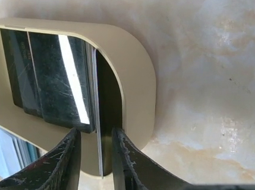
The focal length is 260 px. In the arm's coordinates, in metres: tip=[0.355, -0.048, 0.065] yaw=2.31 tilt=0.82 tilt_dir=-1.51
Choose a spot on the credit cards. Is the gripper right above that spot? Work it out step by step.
Credit cards: pixel (97, 102)
Spot straight below the gripper: (120, 118)
Offset right in the picture: about -0.012 m
Offset up in the picture: about 0.010 m
Picture right, in the arm's axes = (cos(yaw), sin(yaw)) = (cos(2.31), sin(2.31)) = (-0.674, 0.739)
Picture up, in the arm's axes = (-sin(yaw), cos(yaw)) = (-0.739, -0.674)
Move = offset right * picture right + offset up * picture up = -0.012 * (-0.674, 0.739) + 0.010 * (-0.739, -0.674) = (0.001, -0.016) m
Goal = tip + move = (0.355, -0.048) + (0.001, -0.016) = (0.356, -0.064) m
Distance to move = sqrt(0.001^2 + (-0.016)^2) = 0.016 m
Lined up (within 0.02 m)? 0.016 < 0.02, so yes
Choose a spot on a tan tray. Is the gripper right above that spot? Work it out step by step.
Tan tray: pixel (137, 71)
Spot straight below the gripper: (120, 118)
Offset right in the picture: about 0.009 m
Offset up in the picture: about 0.032 m
Picture right, in the arm's axes = (cos(yaw), sin(yaw)) = (cos(2.31), sin(2.31)) = (-0.674, 0.739)
Picture up, in the arm's axes = (-sin(yaw), cos(yaw)) = (-0.739, -0.674)
Move = offset right * picture right + offset up * picture up = 0.009 * (-0.674, 0.739) + 0.032 * (-0.739, -0.674) = (-0.030, -0.015) m
Goal = tip + move = (0.355, -0.048) + (-0.030, -0.015) = (0.325, -0.063) m
Distance to move = sqrt((-0.030)^2 + (-0.015)^2) = 0.034 m
Lined up (within 0.02 m)? 0.034 >= 0.02, so no
